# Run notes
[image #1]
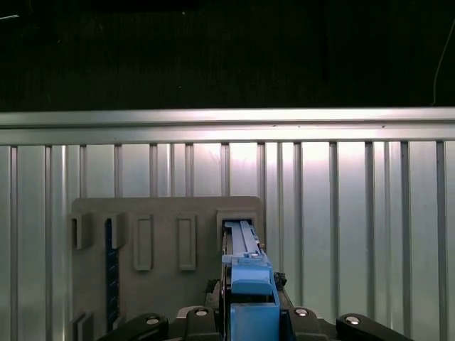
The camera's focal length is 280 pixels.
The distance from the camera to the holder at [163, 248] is 29.9 centimetres.
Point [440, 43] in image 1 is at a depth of 109.2 centimetres.
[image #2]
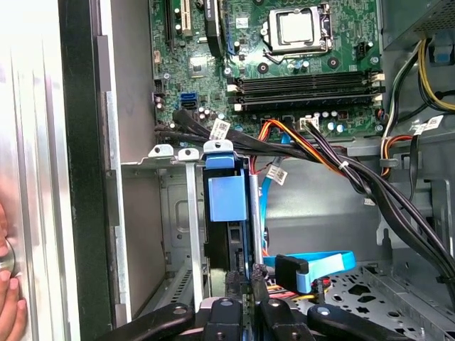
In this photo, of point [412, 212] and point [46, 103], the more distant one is point [46, 103].
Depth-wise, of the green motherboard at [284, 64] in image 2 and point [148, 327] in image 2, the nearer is point [148, 327] in image 2.
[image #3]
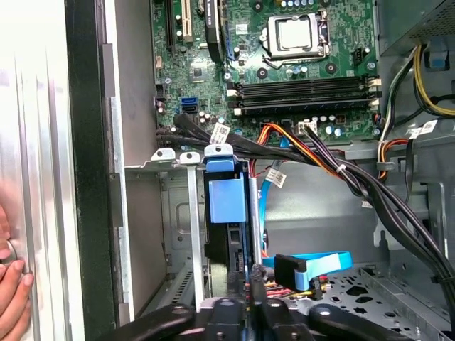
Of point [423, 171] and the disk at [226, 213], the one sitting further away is point [423, 171].
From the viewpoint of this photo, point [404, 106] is 31.0 centimetres away.
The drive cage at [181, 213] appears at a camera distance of 32.8 centimetres.
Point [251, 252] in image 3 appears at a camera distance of 18.3 centimetres.
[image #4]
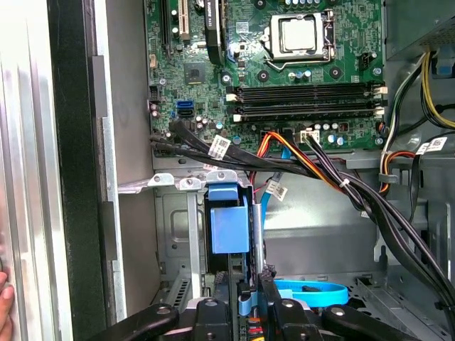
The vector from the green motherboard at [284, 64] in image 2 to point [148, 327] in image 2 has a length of 28.3 centimetres.
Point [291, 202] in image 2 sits 32.1 centimetres from the camera.
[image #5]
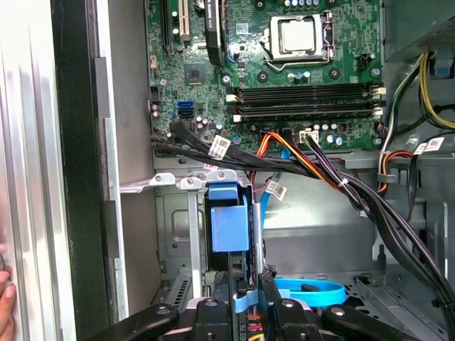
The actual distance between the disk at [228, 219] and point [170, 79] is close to 19.7 centimetres.
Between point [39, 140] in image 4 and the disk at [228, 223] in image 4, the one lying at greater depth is point [39, 140] in image 4.
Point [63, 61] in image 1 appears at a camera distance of 111.1 centimetres.
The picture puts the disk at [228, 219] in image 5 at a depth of 15.8 centimetres.
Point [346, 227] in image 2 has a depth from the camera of 31.7 centimetres.
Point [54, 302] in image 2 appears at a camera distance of 33.8 centimetres.
